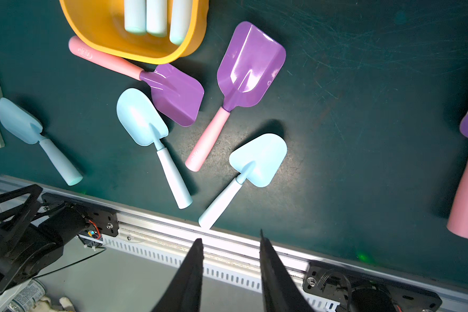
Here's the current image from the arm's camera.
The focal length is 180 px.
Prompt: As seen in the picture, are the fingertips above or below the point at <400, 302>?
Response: above

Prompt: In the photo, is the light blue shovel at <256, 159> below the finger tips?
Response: no

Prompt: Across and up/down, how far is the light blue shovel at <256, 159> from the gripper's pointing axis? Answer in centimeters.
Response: 4.2 cm to the right; 4.2 cm down

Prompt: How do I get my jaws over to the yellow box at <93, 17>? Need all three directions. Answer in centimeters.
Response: 16.7 cm to the left; 12.7 cm up; 20.1 cm forward

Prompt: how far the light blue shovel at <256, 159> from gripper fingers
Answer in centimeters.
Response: 18.2 cm

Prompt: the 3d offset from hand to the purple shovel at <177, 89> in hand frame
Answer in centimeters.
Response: 7.5 cm to the left; 4.6 cm up; 20.5 cm forward

